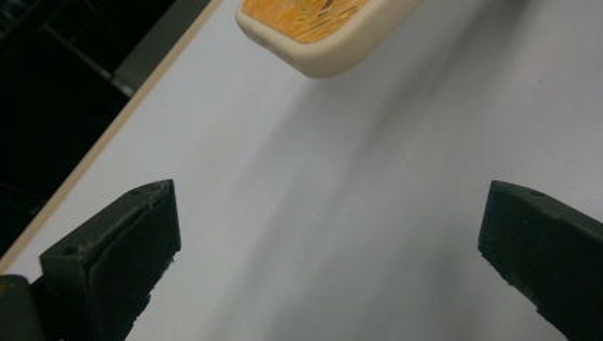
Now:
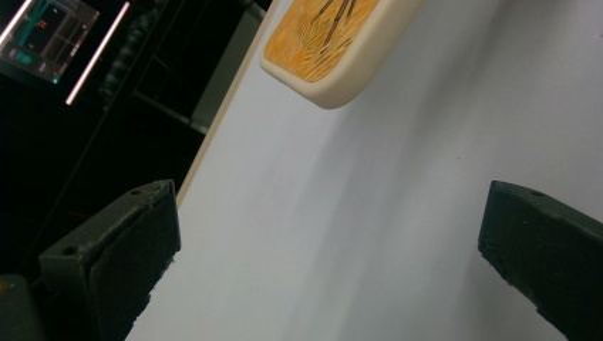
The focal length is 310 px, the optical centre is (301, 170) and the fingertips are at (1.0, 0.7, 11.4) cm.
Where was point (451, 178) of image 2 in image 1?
[400, 181]
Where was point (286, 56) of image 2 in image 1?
[272, 13]
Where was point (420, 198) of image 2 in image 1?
[367, 196]
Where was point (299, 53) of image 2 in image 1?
[290, 12]
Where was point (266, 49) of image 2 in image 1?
[245, 3]
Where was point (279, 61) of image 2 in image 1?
[262, 18]
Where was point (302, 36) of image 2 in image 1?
out of view
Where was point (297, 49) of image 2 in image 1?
[288, 8]
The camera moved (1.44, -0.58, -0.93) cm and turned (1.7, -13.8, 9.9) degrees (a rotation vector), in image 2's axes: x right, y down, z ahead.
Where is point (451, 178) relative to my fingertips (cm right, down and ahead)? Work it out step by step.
In image 1: (400, 181)
Lens distortion: small
Without the rotation = (400, 181) rotated by (-1.7, 13.8, -9.9) degrees = (492, 166)
Disparity in x = 492 − 451 = 41 px
Pixels from centre = 492 − 301 = 191 px
Depth = (focal length × move right − pixels from centre × move ahead) / disparity = (310 × 1.44 − 191 × (-0.93)) / 41 = (446.4 − (-177.63)) / 41 = 624.03 / 41 = 15.2 cm
Right of the camera = (x − centre x) × depth / focal length = (451 − 301) × 15.2 / 310 = 7.4 cm
Down from the camera = (y − centre y) × depth / focal length = (178 − 170) × 15.2 / 310 = 0.4 cm
From the fingertips = (right, down, depth) − fingertips = (7.4, 0.4, 15.2) − (1.0, 0.7, 11.4) = (6.4, -0.3, 3.8) cm
Would closing now pinch that exact spot? no
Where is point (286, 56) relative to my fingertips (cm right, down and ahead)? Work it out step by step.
In image 1: (272, 13)
Lens distortion: small
Without the rotation = (272, 13) rotated by (-1.7, 13.8, -9.9) degrees = (321, 26)
Disparity in x = 321 − 286 = 35 px
Pixels from centre = 321 − 301 = 20 px
Depth = (focal length × move right − pixels from centre × move ahead) / disparity = (310 × 1.44 − 20 × (-0.93)) / 35 = (446.4 − (-18.6)) / 35 = 465 / 35 = 13.3 cm
Right of the camera = (x − centre x) × depth / focal length = (286 − 301) × 13.3 / 310 = -0.6 cm
Down from the camera = (y − centre y) × depth / focal length = (56 − 170) × 13.3 / 310 = -4.9 cm
From the fingertips = (right, down, depth) − fingertips = (-0.6, -4.9, 13.3) − (1.0, 0.7, 11.4) = (-1.6, -5.6, 1.9) cm
Would closing now pinch that exact spot? no
